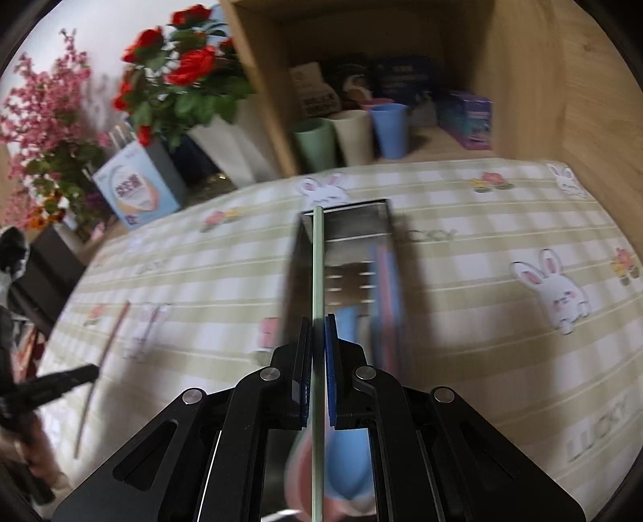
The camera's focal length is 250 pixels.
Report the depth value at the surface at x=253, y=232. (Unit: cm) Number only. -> 33.8
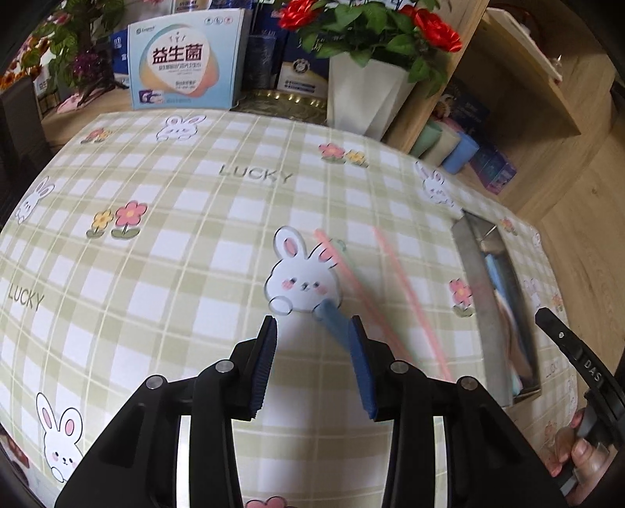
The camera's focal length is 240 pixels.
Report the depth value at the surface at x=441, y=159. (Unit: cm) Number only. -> 47.0
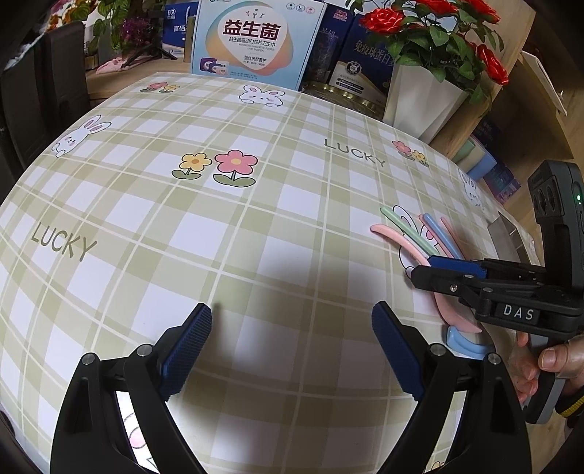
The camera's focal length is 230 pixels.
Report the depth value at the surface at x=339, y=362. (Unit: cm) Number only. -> 12.7
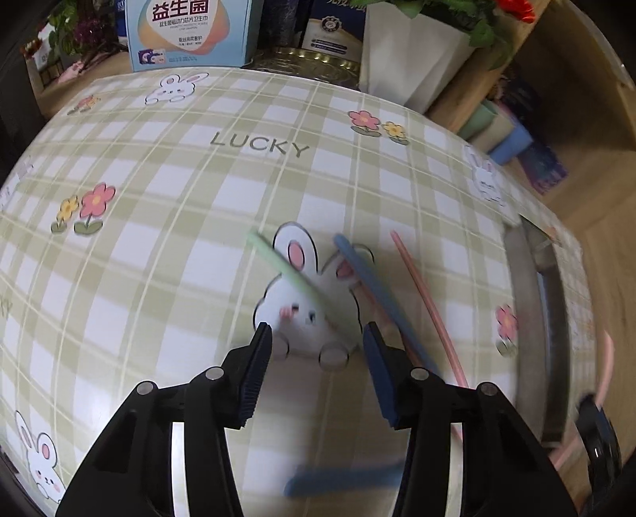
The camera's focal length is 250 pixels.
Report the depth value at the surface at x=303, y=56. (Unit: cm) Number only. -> 37.9
